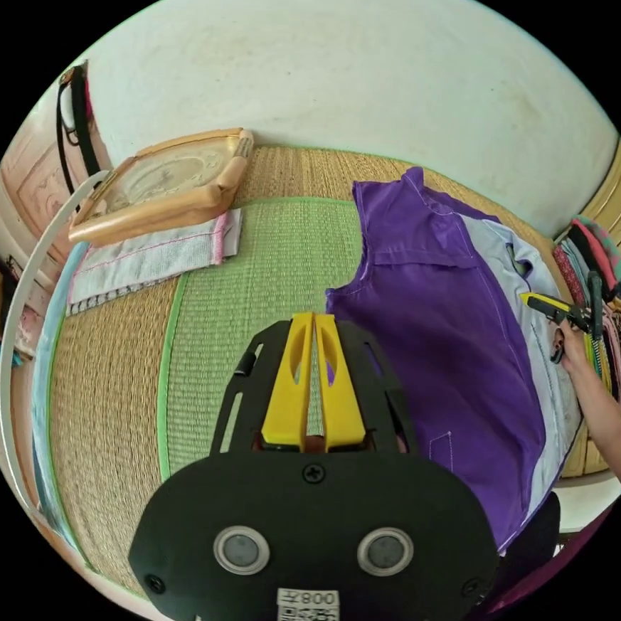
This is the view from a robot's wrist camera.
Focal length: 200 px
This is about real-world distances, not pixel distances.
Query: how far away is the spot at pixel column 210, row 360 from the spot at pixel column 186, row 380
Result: Around 4.9 centimeters
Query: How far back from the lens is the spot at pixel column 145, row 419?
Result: Around 21.6 centimeters
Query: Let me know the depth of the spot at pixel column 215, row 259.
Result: Around 30.9 centimeters
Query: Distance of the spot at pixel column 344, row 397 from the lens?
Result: Around 7.4 centimeters
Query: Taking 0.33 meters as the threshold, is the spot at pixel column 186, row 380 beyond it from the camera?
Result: No
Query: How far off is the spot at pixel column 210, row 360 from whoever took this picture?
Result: Around 26.6 centimeters
